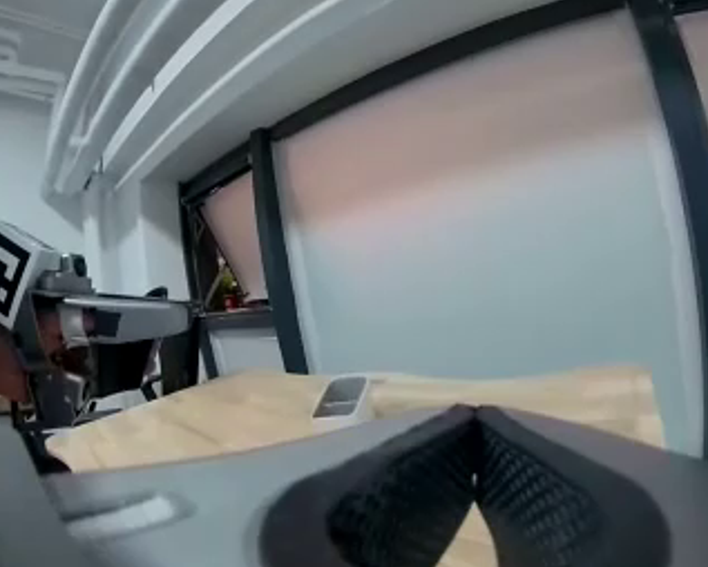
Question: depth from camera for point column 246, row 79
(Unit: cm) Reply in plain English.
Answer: Somewhere near 122.2 cm.

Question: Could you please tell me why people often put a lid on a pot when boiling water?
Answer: A lid keeps the heat in, so the water boils faster.

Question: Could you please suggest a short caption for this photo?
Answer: Gripper's view of a wooden table

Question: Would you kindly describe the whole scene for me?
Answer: A gripper with dark, textured fingertips is seen up close in front of a light wooden tabletop with a small white and grey object on it. Behind the table are large dark-framed windows with pale coverings, and white pipes run along the ceiling. Some grey and black equipment stands on the left.

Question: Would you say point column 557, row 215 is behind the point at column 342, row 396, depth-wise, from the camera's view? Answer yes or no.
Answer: Yes.

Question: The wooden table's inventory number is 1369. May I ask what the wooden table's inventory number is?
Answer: 1369

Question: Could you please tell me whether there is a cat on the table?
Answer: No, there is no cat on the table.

